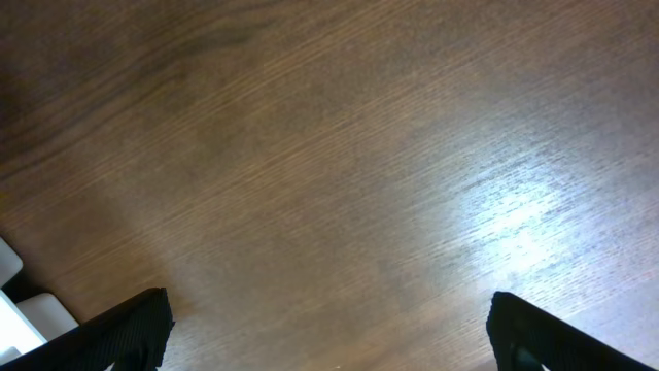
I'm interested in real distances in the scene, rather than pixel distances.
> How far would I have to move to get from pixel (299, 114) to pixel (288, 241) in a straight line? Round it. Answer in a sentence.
The vector from pixel (299, 114) to pixel (288, 241) has a length of 9 centimeters.
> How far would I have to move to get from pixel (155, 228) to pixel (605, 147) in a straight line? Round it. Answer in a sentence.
The vector from pixel (155, 228) to pixel (605, 147) has a length of 31 centimeters.
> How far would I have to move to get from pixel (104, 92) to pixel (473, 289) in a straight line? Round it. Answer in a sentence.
The vector from pixel (104, 92) to pixel (473, 289) has a length of 29 centimeters.
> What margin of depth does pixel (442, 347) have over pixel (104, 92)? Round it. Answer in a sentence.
The extra depth of pixel (442, 347) over pixel (104, 92) is 5 centimeters.
